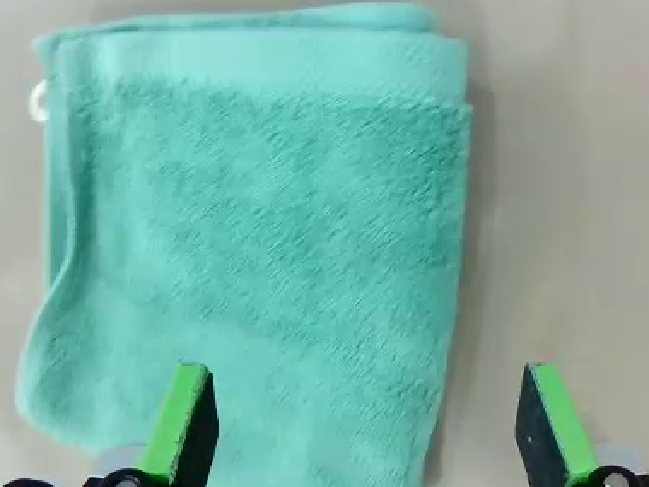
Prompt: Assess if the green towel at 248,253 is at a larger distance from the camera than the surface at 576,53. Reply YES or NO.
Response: YES.

